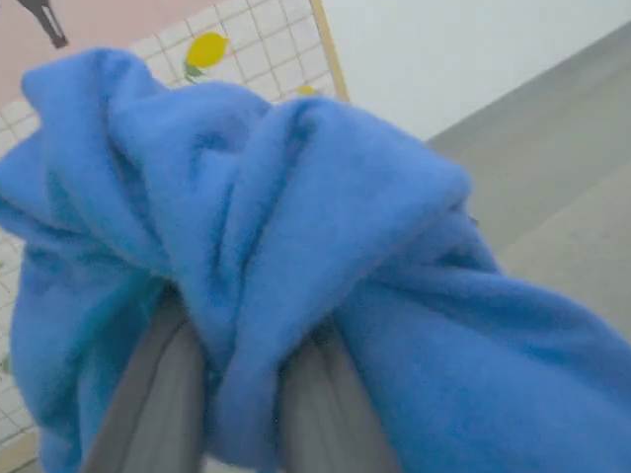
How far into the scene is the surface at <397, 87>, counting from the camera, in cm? 113.4 centimetres, roughly.
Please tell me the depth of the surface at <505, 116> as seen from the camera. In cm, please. About 134.3 centimetres from the camera.
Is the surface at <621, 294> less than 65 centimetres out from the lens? Yes
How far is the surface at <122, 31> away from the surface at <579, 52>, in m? Approximately 1.268 metres.
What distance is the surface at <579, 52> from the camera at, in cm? It's 139.9 centimetres away.
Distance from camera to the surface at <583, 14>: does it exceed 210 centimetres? No
